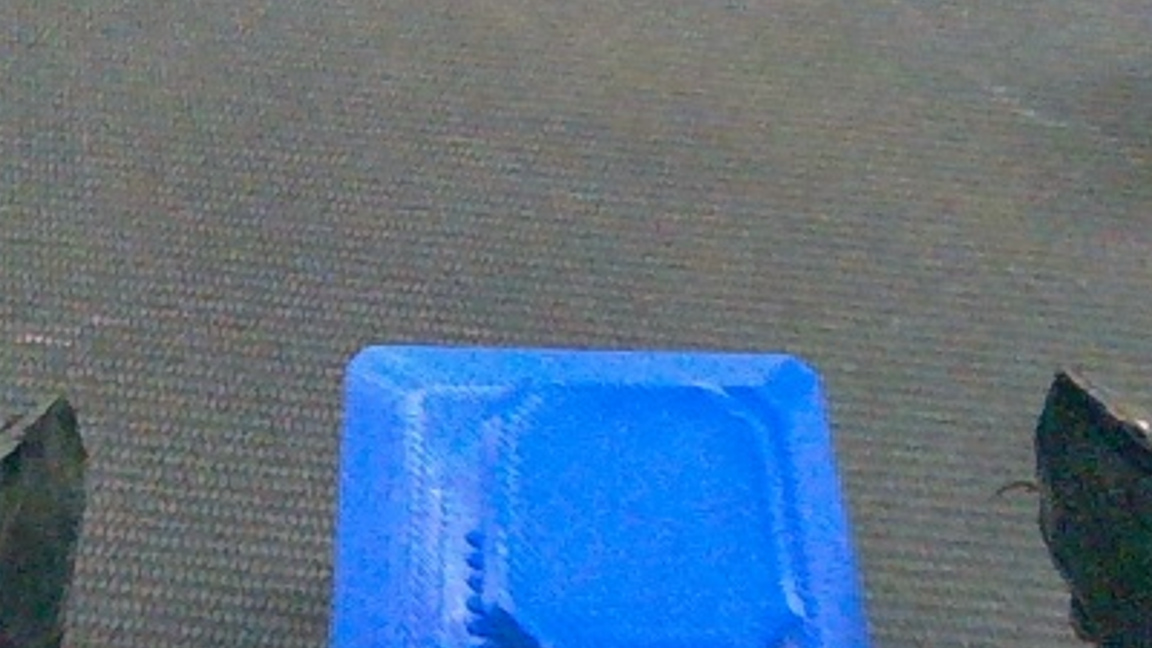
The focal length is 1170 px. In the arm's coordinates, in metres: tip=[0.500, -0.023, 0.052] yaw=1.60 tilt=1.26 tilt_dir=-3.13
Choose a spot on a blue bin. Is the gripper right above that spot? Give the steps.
Blue bin: at (603, 623)
Spot straight below the gripper: (553, 447)
Offset right in the picture ≈ 0.000 m
Offset up in the picture ≈ -0.021 m
Picture right, in the arm's axes = (cos(yaw), sin(yaw)) = (cos(1.60), sin(1.60)) = (-0.029, 1.000)
Picture up, in the arm's axes = (-sin(yaw), cos(yaw)) = (-1.000, -0.029)
Move = offset right × picture right + offset up × picture up = 0.000 × (-0.029, 1.000) + (-0.021) × (-1.000, -0.029) = (0.021, 0.001) m
Target = tip + move = (0.500, -0.023) + (0.021, 0.001) = (0.521, -0.022) m
Length of the move = √(0.021² + 0.001²) = 0.021 m
Lined up (within 0.02 m)? 0.021 ≥ 0.02, so no
